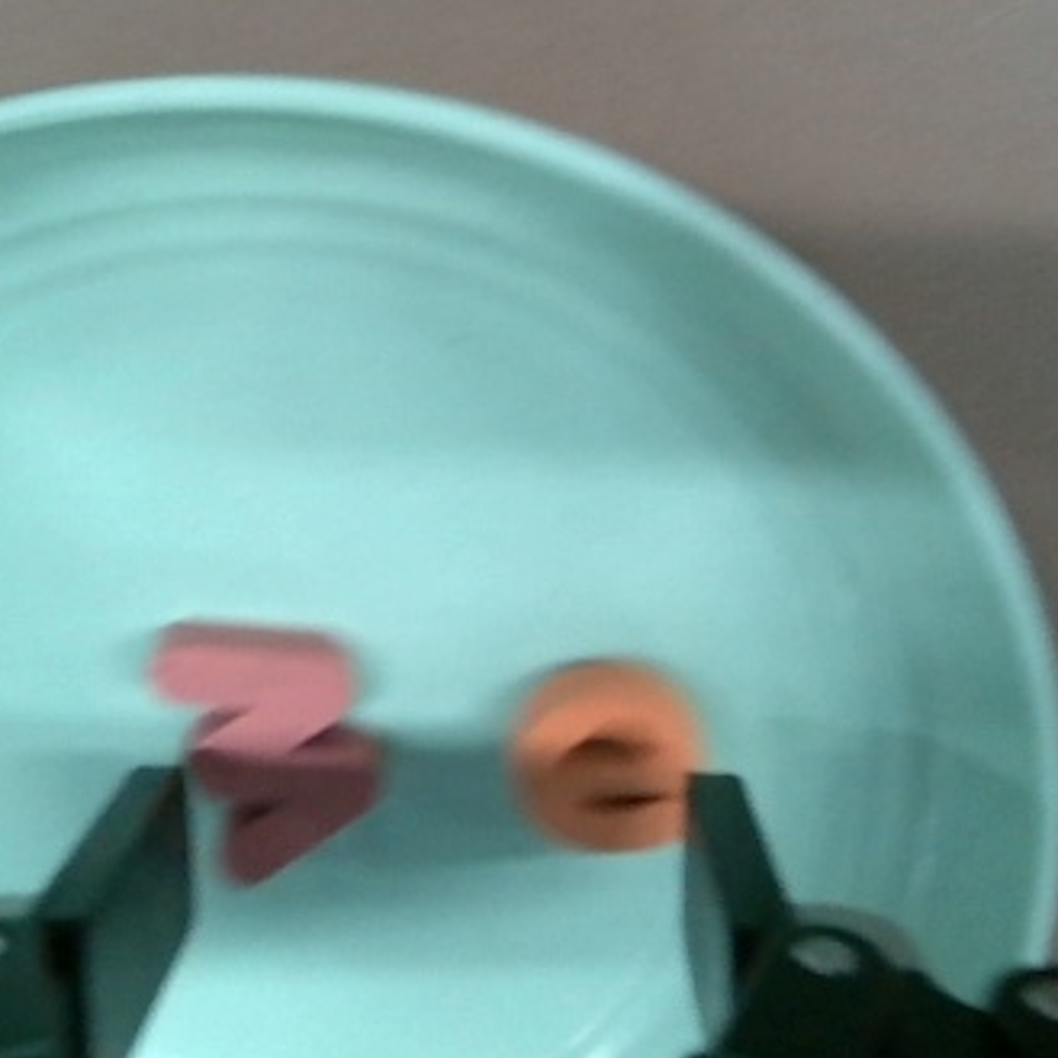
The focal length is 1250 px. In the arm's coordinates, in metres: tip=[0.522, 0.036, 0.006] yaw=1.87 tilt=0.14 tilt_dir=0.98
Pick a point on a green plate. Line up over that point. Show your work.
Green plate: at (36, 377)
Going straight down, the gripper lands at: (442, 807)
Gap right in the picture ≈ -0.047 m
Gap up in the picture ≈ 0.063 m
Picture right, in the arm's axes = (cos(yaw), sin(yaw)) = (cos(1.87), sin(1.87)) = (-0.295, 0.956)
Picture up, in the arm's axes = (-sin(yaw), cos(yaw)) = (-0.956, -0.295)
Move = gap right · picture right + gap up · picture up = -0.047 · (-0.295, 0.956) + 0.063 · (-0.956, -0.295) = (-0.046, -0.064) m
Target = tip + move = (0.522, 0.036) + (-0.046, -0.064) = (0.476, -0.028) m
Distance to move = √((-0.046)² + (-0.064)²) = 0.079 m
Lined up to begin with (within 0.02 m)? 0.079 ≥ 0.02, so no
